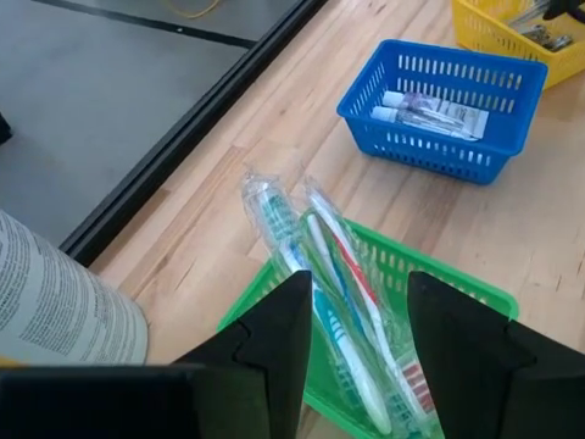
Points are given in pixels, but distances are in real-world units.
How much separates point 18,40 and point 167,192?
9.518 ft

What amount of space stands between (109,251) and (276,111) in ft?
0.73

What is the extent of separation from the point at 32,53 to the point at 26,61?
0.268 feet

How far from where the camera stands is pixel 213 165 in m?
0.41

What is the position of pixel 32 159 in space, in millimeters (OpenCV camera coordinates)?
(-1182, -275, 1897)

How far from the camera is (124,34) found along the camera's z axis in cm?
240.7

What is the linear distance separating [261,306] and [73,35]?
2981 millimetres

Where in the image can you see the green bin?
(483, 294)

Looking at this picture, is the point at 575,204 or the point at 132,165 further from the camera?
the point at 132,165

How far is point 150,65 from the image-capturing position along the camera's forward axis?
2167mm

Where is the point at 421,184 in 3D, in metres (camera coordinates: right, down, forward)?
(0.116, -0.031, 0.346)

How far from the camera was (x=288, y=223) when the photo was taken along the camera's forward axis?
24.6 cm

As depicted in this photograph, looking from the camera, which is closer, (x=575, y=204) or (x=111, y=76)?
(x=575, y=204)

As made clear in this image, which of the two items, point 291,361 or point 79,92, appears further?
point 79,92

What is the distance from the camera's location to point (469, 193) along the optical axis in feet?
1.08

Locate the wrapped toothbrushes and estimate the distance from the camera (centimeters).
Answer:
(335,281), 25.0 centimeters

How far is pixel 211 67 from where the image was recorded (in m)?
2.05

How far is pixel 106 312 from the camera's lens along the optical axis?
0.902ft

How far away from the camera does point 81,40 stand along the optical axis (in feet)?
8.07
